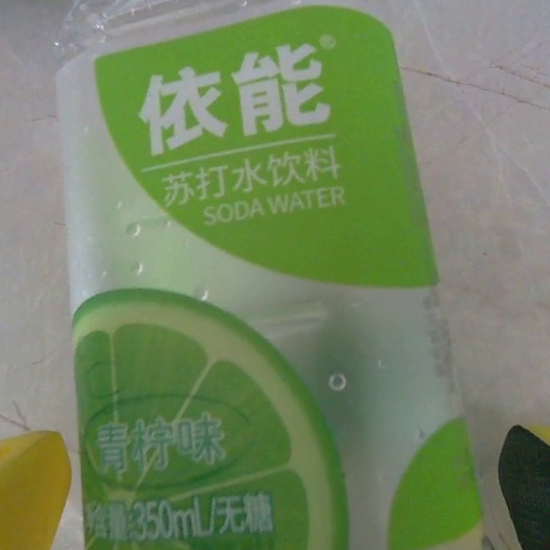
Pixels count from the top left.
<question>Please estimate the fingertips' distance from the labelled bottle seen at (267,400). (in centimeters) A rough figure will do. Digits only.</question>
<answer>4</answer>
